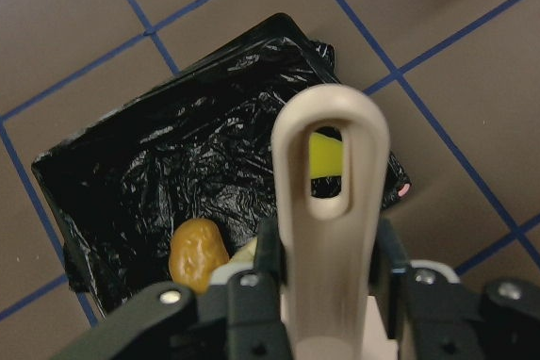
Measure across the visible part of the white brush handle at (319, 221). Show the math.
True size: about 3.0 cm
Endpoints: (279, 221), (376, 221)
Size in pixels = 376 - 279 = 97 px
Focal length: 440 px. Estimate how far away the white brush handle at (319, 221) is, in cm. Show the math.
Depth = focal length * true size / size in pixels = 440 * 3.0 / 97 = 13.6 cm
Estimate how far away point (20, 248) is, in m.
0.55
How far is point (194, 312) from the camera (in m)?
0.10
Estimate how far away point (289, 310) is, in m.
0.16
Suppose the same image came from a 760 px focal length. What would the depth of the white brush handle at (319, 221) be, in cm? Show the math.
Depth = focal length * true size / size in pixels = 760 * 3.0 / 97 = 23.5 cm
